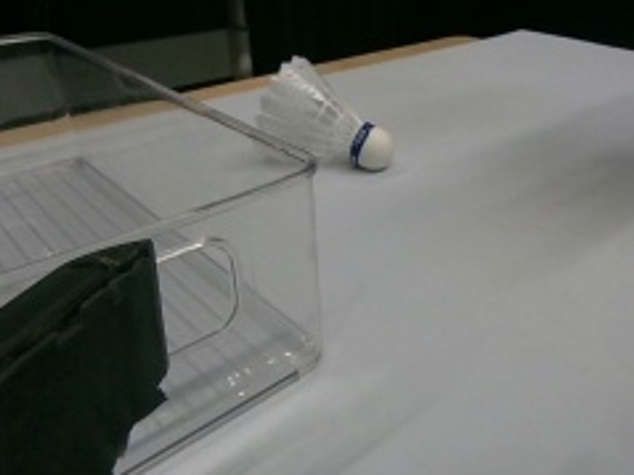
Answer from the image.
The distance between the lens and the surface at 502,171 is 13.9 inches.
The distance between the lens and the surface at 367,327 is 9.1 inches.
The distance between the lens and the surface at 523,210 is 12.1 inches.
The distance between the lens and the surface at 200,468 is 7.1 inches.
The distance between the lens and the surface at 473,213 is 12.1 inches.
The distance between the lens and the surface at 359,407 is 7.7 inches.
